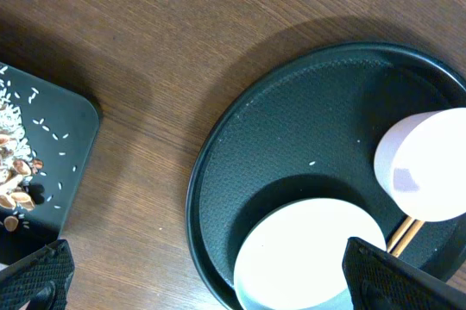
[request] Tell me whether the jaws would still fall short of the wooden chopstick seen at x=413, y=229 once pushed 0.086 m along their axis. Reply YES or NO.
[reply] YES
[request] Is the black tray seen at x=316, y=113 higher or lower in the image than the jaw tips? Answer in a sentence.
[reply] In the image, the black tray seen at x=316, y=113 appears higher than the jaw tips.
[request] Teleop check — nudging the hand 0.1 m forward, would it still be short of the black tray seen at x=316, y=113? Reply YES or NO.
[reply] YES
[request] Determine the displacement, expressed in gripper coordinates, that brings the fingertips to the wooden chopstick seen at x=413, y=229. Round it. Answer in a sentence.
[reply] Move 0.26 m right, 0.17 m down and 0.20 m forward.
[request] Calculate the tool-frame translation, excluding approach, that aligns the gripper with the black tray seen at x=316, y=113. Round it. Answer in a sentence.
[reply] To center the black tray seen at x=316, y=113 on the tool axis, the gripper moves 0.12 m right and 0.02 m down.
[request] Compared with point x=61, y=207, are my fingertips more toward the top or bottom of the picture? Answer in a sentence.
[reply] The fingertips are nearer the bottom of the picture than point x=61, y=207.
